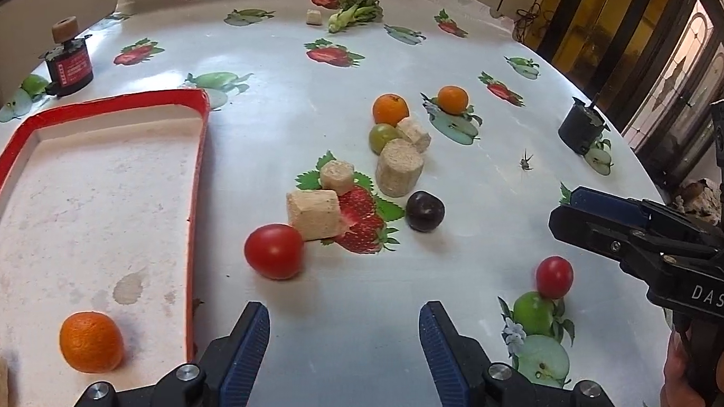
1. The orange located at (91, 339) is fixed in place. Closer to the camera or farther from it: which way does the red tomato located at (275, 246) have to go to reach it?
closer
2. Imagine someone sliding the orange located at (91, 339) over to the red tomato located at (275, 246). Right or left, in the image?
right
3. If the robot picked up the orange located at (91, 339), which way would it have to carry it in the image to reach the red tomato located at (275, 246), down or up?
up
